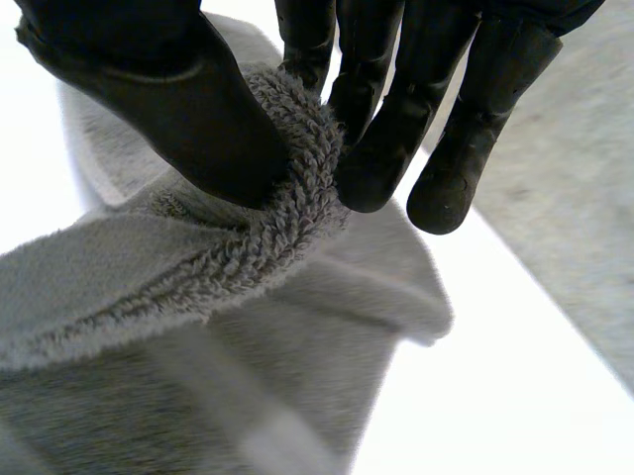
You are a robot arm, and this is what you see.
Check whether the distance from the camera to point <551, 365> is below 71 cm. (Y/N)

Y.

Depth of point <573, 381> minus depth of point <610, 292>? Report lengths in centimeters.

Approx. -10.1 cm.

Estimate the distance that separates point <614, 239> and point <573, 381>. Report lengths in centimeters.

Approx. 23.0 cm.

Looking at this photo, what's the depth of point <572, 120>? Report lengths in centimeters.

Approx. 58.0 cm.

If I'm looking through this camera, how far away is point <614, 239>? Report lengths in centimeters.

Approx. 56.9 cm.

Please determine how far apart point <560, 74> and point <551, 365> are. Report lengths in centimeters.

Approx. 42.4 cm.

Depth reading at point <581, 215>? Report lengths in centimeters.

Approx. 59.1 cm.

